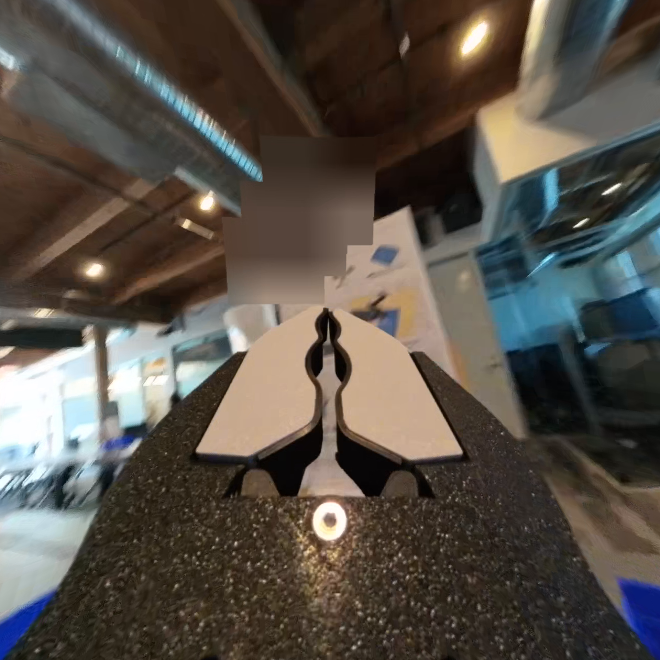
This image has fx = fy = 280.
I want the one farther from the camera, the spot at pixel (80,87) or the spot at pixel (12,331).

the spot at pixel (12,331)

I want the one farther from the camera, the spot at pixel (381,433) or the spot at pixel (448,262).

the spot at pixel (448,262)

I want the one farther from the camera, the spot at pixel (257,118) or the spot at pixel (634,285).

the spot at pixel (634,285)

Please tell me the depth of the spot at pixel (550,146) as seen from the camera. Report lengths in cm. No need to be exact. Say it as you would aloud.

two hundred eighteen centimetres

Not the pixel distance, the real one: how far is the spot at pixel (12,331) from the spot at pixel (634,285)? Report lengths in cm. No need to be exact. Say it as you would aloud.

nine hundred eight centimetres

